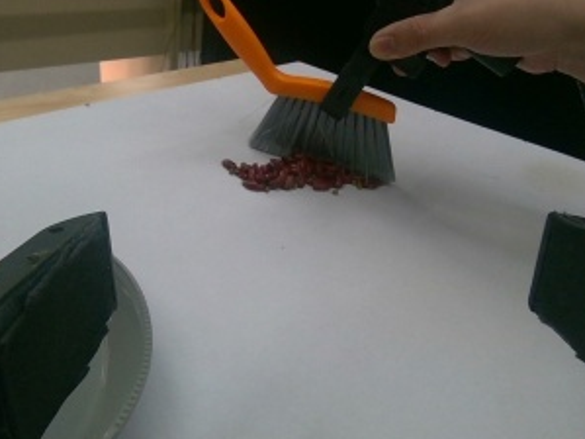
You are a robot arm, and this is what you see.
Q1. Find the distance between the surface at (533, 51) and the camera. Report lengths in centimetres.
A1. 28.7

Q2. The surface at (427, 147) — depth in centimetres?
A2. 50.1

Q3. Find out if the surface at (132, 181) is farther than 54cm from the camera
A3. No

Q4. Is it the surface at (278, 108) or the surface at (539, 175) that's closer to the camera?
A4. surface at (278, 108)

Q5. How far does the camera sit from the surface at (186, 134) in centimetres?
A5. 42.3

